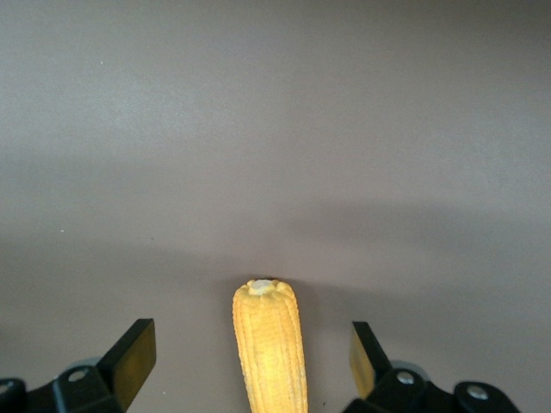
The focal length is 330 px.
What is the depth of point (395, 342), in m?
0.283
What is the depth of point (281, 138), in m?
0.266
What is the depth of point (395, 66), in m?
0.253
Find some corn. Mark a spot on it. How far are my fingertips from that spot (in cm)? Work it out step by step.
Where the fingertips would meet: at (255, 329), depth ≈ 16.4 cm
Corn: at (267, 323), depth ≈ 24.2 cm
Ahead = object depth - fingertip depth = 24.2 - 16.4 = 7.8 cm
Right of the fingertips ≈ 0.3 cm
Down from the fingertips ≈ 2.4 cm
Straight-line distance = √(ahead² + right² + down²) = √(7.8² + 0.3² + 2.4²) = 8.2 cm
